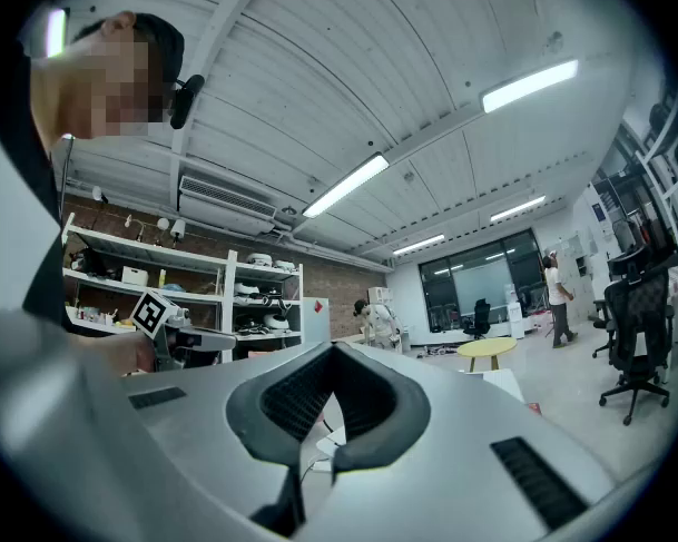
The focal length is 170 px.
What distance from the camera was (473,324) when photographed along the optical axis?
3.897m

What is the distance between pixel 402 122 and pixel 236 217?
2.397 m

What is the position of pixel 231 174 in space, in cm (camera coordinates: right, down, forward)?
(-134.8, -120.0, 168.5)

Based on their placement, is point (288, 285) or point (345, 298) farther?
point (345, 298)

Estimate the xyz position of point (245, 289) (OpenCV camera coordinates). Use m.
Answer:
(-1.156, 0.245, 1.920)

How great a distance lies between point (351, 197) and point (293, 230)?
1187 mm

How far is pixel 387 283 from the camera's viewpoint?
592.9 centimetres

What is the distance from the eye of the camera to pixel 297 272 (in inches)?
98.47

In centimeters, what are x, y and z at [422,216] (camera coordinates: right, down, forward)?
(170.9, -109.6, 314.0)

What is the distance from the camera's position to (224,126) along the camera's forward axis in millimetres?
1130

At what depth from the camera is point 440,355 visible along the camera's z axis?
3.479 m

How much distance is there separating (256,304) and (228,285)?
0.427 meters

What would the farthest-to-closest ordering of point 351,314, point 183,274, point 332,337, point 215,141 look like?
point 351,314 > point 332,337 > point 183,274 > point 215,141

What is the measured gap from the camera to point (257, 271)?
7.029 ft

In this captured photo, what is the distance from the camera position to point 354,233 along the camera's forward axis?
3.662 metres

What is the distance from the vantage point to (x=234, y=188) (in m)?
1.995

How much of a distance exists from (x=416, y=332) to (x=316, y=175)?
16.868 ft

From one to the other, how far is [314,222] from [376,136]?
1.910m

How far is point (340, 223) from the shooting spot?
126.80 inches

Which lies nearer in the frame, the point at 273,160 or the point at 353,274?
the point at 273,160

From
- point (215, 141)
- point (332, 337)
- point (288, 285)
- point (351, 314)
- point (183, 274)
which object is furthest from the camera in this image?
point (351, 314)

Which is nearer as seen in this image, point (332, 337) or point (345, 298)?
point (332, 337)

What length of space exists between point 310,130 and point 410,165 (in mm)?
1333
